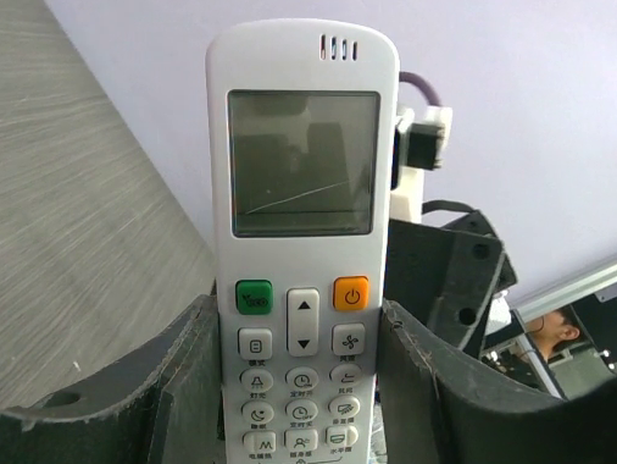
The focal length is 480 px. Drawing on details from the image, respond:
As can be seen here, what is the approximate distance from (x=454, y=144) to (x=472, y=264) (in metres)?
0.52

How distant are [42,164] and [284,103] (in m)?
0.40

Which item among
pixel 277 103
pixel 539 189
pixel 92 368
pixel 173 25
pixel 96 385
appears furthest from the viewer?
pixel 539 189

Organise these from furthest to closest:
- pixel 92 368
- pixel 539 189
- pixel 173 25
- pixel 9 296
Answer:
1. pixel 539 189
2. pixel 173 25
3. pixel 92 368
4. pixel 9 296

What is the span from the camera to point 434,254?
0.23m

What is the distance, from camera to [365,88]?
4.46 inches

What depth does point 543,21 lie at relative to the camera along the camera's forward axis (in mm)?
642

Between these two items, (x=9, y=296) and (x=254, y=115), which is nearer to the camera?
(x=254, y=115)

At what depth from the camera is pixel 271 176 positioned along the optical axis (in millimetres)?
117

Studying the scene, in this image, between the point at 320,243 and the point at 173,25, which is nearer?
the point at 320,243

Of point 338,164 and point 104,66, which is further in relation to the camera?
point 104,66

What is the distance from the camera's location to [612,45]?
65.2cm

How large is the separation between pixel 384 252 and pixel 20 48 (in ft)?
1.72

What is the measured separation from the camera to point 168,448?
80 millimetres

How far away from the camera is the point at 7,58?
469 mm

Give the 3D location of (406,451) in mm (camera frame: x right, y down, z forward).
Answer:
(20, 44, 95)

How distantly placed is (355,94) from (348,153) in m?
0.01

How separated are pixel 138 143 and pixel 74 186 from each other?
0.20 m

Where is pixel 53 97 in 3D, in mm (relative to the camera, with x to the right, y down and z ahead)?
(-271, -143, 510)

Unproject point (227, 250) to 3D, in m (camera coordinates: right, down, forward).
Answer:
(-0.021, 0.005, 0.122)

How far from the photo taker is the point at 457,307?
211mm

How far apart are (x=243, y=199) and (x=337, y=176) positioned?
0.02 metres

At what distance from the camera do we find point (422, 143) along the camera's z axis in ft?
0.80
